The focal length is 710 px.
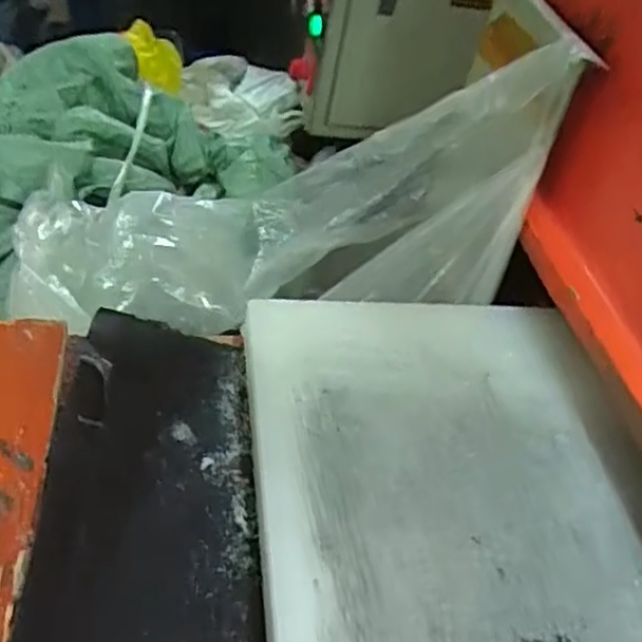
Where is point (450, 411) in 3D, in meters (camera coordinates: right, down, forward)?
(0.093, 0.065, 0.512)

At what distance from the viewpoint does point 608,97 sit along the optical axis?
512 millimetres

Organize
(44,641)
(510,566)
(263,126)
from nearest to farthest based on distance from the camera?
(44,641)
(510,566)
(263,126)

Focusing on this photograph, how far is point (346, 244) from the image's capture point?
2.135 feet

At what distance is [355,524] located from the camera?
0.437 m

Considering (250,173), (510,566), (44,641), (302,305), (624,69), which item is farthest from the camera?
(250,173)

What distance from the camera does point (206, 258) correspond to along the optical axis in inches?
28.03

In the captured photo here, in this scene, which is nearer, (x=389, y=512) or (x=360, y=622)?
(x=360, y=622)

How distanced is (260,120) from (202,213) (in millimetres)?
526

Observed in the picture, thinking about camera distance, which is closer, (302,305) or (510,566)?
(510,566)

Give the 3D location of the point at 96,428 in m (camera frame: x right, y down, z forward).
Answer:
(-0.146, 0.070, 0.466)

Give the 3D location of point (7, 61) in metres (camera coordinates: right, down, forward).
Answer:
(-0.480, -0.398, 1.087)

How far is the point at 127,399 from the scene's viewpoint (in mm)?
485

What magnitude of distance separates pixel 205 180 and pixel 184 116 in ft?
0.336

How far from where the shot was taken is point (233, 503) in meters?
0.470

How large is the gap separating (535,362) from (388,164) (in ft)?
0.721

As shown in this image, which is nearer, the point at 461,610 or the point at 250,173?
the point at 461,610

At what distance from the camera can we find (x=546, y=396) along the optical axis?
1.737ft

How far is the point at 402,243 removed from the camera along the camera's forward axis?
1.883 ft

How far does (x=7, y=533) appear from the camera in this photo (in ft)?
1.352

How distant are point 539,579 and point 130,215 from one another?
54.6 cm

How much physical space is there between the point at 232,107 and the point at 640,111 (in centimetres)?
81.5

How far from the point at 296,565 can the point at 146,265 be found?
1.318ft
